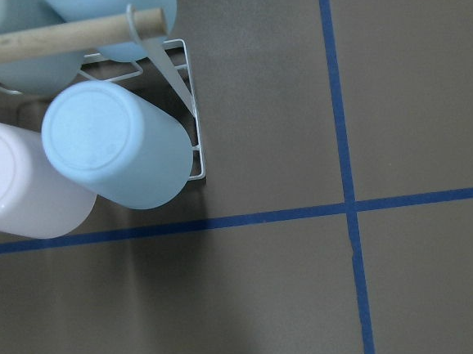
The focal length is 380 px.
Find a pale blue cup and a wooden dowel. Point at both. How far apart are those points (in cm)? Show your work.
Pale blue cup: at (108, 140), depth: about 19.8 cm
Wooden dowel: at (92, 33), depth: about 18.8 cm
Offset in the image plane: about 5.2 cm
Depth offset = 19.8 - 18.8 = 1.0 cm
Total distance = sqrt(offset in the image plane^2 + depth offset^2) = sqrt(5.2^2 + 1.0^2) = 5.3 cm
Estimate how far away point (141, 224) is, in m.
0.36
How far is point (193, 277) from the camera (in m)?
0.35
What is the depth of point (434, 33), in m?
0.36
